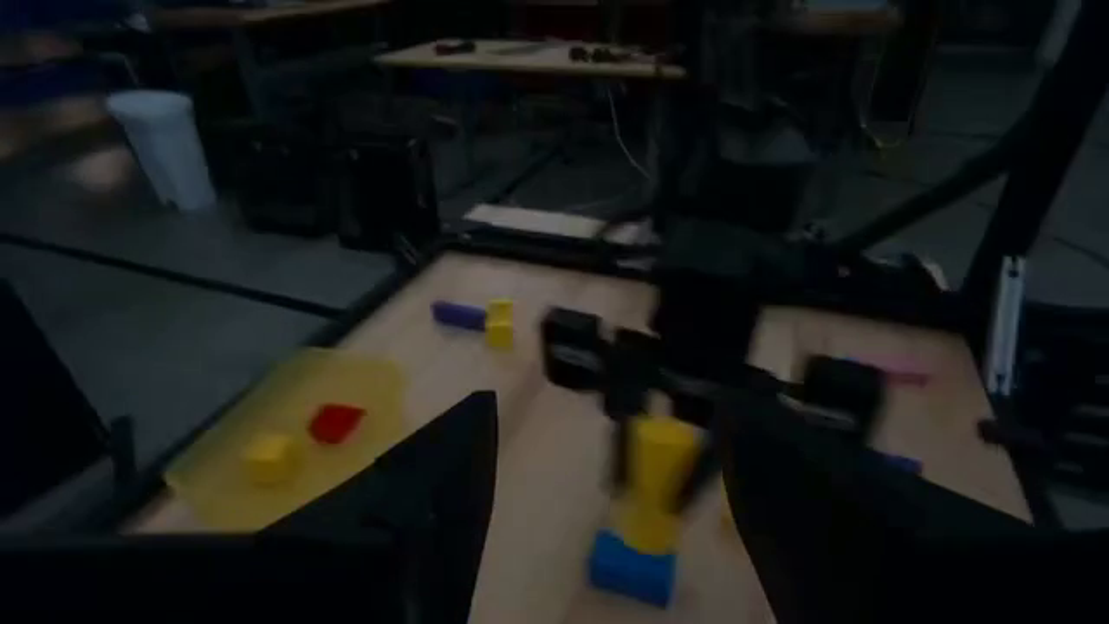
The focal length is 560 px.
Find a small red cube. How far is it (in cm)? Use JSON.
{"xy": [337, 418], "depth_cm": 54.8}
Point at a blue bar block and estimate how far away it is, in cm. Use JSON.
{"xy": [629, 572], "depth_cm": 40.1}
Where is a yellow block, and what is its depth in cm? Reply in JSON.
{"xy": [664, 449], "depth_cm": 25.8}
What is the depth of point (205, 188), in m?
3.196
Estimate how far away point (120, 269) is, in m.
2.638
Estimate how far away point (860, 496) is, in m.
0.065
